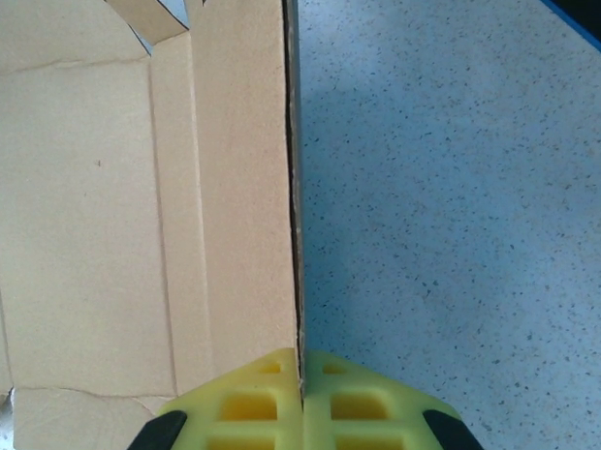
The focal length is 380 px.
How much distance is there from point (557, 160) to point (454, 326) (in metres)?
0.173

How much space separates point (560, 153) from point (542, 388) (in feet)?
0.644

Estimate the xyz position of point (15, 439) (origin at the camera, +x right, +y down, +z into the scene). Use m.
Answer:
(-0.233, 0.176, 0.305)

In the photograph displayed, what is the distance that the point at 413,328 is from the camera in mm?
301

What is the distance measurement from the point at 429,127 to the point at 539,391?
23.4cm

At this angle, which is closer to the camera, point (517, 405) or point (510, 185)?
point (517, 405)

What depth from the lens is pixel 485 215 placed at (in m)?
0.321

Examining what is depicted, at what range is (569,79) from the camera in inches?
13.74

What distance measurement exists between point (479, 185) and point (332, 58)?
196mm

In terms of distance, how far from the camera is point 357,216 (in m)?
0.337

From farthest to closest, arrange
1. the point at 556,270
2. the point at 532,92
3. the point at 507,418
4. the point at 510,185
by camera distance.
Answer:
the point at 532,92 > the point at 510,185 > the point at 556,270 > the point at 507,418

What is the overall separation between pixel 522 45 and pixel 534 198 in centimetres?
16.1

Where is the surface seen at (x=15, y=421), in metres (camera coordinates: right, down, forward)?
(-0.233, 0.161, 0.304)

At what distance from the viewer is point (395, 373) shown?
293 millimetres

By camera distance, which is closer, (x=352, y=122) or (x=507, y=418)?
(x=507, y=418)

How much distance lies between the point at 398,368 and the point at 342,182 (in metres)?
0.165

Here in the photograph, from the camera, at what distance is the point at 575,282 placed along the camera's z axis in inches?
11.61

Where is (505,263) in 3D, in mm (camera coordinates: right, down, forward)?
(166, 31, 307)

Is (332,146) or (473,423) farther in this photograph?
(332,146)

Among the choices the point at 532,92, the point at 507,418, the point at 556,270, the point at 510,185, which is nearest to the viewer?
the point at 507,418

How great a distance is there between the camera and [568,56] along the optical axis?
35.7 centimetres

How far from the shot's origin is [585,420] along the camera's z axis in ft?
0.872

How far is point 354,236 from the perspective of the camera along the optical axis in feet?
1.087
